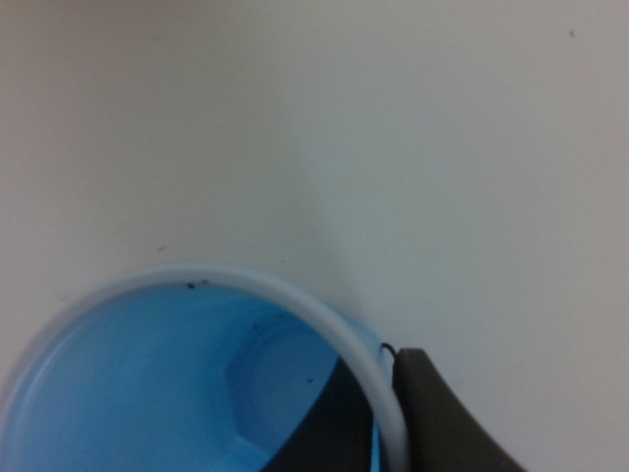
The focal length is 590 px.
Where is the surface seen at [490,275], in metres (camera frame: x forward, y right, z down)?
(0.172, 0.052, 0.012)

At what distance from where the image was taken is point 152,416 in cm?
17.0

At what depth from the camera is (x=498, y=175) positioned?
173mm

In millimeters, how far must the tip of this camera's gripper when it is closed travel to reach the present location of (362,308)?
59

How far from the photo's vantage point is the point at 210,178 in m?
0.18

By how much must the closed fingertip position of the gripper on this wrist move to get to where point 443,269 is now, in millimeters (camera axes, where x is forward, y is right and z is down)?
(56, 24, -21)

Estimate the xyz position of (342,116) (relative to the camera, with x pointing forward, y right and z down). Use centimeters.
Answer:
(18.0, 0.9, -3.6)

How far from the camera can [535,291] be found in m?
0.17

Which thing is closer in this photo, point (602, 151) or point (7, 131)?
point (602, 151)

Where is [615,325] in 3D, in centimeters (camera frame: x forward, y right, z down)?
(16.6, 8.6, 2.6)

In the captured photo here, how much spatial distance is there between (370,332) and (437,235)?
3.5cm

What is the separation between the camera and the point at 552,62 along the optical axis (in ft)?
0.57

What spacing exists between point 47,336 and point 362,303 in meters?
0.10

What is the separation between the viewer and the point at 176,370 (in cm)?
17.3

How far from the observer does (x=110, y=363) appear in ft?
0.55

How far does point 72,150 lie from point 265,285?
0.07 meters

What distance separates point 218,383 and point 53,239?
0.226 feet

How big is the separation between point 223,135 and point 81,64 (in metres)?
0.05

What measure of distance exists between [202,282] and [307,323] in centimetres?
3.4

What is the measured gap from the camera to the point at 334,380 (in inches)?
3.97

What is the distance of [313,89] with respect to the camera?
0.593 feet

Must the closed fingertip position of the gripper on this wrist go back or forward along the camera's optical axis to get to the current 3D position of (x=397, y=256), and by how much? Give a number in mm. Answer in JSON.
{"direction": "forward", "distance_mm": 58}

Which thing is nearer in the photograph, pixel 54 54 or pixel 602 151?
pixel 602 151

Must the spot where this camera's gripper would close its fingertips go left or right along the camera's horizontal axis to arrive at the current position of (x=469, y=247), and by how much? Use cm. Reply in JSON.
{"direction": "right", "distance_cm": 3.2}
